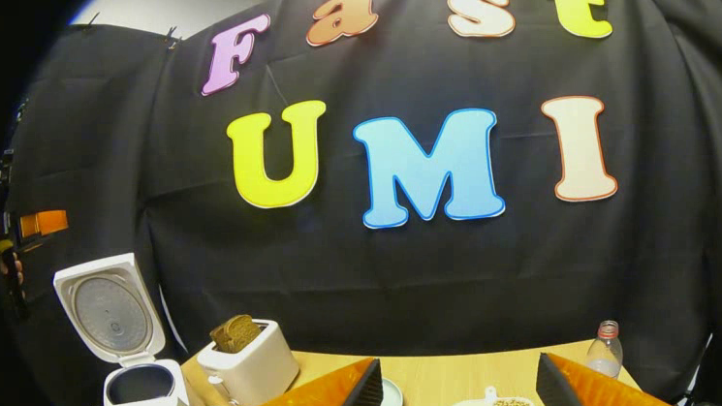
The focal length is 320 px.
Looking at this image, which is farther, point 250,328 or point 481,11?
point 481,11

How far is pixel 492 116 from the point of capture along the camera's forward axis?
2.205ft

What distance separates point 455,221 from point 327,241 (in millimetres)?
329

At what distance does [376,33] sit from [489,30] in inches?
12.31

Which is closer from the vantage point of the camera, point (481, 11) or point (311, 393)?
point (311, 393)

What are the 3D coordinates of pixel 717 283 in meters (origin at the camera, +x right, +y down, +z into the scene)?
(0.857, 0.211, 0.348)

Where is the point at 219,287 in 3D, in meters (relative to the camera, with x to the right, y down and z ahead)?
(-0.477, 0.282, 0.901)

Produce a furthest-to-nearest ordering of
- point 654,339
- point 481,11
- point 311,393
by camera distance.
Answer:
point 481,11 > point 654,339 > point 311,393

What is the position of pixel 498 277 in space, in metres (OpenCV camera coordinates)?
(0.320, 0.201, 0.663)

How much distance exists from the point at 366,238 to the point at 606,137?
678 millimetres

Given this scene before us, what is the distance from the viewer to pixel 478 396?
45.3cm

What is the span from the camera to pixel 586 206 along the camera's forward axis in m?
0.599

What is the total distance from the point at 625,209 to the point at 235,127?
1121 mm

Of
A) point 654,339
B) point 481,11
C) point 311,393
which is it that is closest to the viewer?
point 311,393

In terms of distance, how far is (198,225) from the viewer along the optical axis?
916 mm

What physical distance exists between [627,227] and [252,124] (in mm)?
1077

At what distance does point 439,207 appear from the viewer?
27.91 inches

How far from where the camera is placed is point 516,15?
2.161ft

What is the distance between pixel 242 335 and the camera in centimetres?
55.4

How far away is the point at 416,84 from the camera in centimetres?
73.0

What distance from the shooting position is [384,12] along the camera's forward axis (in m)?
0.766

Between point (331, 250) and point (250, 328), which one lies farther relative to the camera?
point (331, 250)

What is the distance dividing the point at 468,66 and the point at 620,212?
0.580 metres
